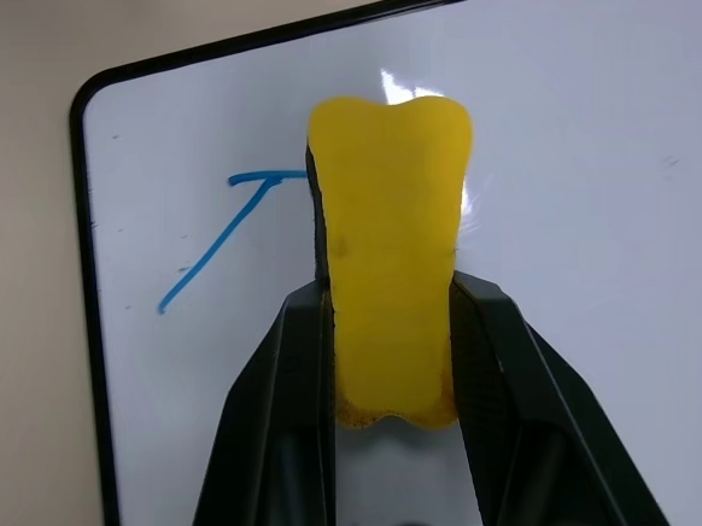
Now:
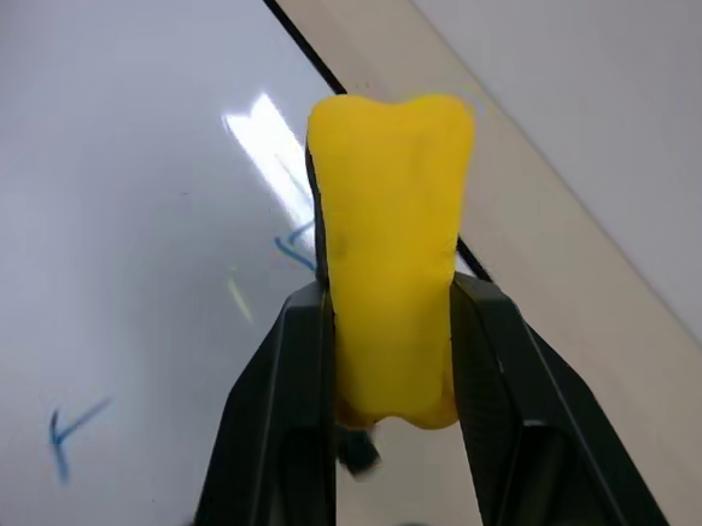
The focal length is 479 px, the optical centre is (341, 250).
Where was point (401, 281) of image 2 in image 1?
moved
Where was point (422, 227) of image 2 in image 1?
moved
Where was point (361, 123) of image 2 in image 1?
moved
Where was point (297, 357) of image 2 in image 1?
on the gripper
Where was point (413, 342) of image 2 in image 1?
moved
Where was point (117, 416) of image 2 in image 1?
out of view
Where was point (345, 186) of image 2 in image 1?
moved
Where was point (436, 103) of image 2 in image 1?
moved
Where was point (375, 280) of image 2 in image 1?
moved
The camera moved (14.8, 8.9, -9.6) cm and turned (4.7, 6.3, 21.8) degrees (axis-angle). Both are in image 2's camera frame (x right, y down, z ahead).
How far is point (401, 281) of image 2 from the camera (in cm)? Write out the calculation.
Same point in image 1: it moved, so can't triangulate
Estimated depth ≈ 9.1 cm
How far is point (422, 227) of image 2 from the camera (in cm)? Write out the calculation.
Same point in image 1: it moved, so can't triangulate
Estimated depth ≈ 9.2 cm
